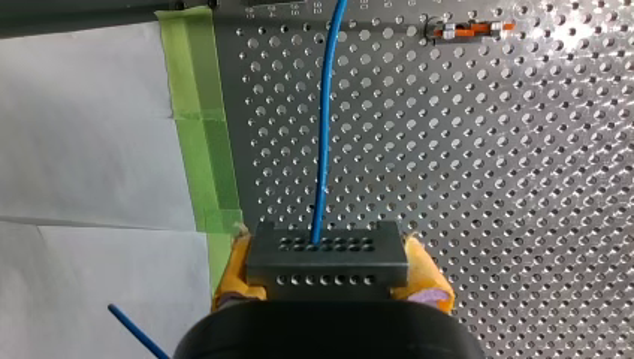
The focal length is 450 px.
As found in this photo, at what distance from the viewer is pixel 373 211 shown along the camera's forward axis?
44.7 cm

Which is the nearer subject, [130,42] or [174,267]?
[130,42]

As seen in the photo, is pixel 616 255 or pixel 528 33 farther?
pixel 616 255

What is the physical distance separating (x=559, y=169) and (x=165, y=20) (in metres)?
0.385

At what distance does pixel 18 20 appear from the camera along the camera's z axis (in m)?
0.427

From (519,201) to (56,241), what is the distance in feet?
1.612

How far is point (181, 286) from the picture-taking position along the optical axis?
504 millimetres

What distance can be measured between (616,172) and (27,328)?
0.681 metres

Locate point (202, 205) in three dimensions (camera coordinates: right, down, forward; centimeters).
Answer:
(-12.0, 1.4, 46.4)

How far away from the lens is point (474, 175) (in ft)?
1.388

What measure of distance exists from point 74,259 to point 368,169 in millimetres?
347

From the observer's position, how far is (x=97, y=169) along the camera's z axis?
1.534 ft

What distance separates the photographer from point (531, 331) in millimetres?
473

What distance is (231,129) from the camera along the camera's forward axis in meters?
0.434

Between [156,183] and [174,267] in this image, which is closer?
[156,183]

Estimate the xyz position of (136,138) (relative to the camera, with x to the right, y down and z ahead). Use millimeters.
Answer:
(-181, -53, 449)

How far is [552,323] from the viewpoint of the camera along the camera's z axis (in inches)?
18.40
